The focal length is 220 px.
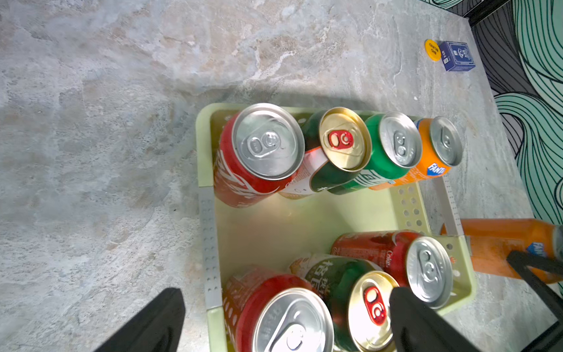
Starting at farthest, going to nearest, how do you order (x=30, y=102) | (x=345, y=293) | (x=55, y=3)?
(x=55, y=3)
(x=30, y=102)
(x=345, y=293)

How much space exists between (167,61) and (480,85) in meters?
0.703

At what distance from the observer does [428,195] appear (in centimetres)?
30.6

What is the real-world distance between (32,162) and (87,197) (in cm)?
5.1

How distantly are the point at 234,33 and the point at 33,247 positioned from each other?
30.1 centimetres

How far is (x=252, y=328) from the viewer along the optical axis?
0.425 feet

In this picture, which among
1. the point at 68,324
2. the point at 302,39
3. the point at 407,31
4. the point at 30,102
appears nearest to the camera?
the point at 68,324

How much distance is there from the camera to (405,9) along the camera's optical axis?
19.11 inches

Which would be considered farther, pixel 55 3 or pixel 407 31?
pixel 407 31

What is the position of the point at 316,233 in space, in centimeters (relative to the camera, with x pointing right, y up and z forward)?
(4.4, -6.8, 27.9)

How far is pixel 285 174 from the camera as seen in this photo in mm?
157

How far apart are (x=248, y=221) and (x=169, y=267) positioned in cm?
8.6

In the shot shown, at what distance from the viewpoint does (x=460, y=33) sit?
566mm

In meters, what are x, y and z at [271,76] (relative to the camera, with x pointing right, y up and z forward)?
(-0.014, 0.131, 0.311)

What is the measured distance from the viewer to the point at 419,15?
50.3 cm

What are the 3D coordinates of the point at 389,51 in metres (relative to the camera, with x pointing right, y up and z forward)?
(0.214, 0.231, 0.429)

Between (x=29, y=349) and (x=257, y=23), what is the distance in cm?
39.7

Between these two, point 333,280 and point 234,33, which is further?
point 234,33

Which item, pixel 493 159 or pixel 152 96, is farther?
pixel 493 159

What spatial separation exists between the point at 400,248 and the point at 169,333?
177 mm

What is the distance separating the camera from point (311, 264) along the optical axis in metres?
0.211

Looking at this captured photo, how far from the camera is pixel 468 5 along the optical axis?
599 millimetres

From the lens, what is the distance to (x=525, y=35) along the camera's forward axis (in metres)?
0.540
